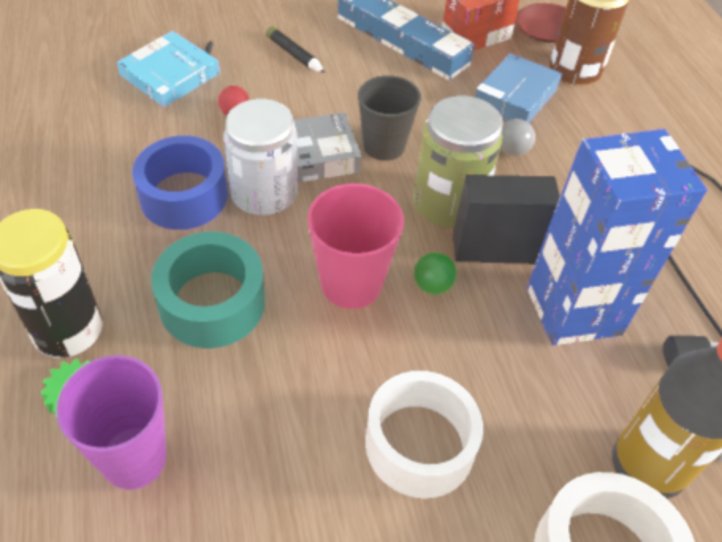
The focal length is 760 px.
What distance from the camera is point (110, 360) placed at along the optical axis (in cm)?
60.4

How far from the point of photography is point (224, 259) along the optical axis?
77.1cm

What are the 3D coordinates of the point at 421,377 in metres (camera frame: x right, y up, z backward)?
(0.051, -0.092, -0.678)

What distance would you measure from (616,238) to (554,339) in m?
0.149

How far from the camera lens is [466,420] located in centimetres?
67.2

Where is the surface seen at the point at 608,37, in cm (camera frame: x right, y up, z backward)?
(29.4, 28.0, -94.2)

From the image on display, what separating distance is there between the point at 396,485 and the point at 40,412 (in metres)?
0.331

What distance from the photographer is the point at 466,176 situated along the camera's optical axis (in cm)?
76.5

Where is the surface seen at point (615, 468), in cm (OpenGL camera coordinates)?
(21.4, -16.7, -69.0)

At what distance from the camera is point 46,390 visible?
0.679m

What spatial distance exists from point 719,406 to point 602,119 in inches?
19.27

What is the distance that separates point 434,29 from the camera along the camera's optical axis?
1.007 meters

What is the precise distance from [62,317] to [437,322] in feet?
1.183

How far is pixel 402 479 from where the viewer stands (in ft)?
2.107

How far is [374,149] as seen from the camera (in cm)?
89.1

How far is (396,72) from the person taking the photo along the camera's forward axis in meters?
1.006

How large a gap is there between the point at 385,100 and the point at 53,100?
0.433 metres
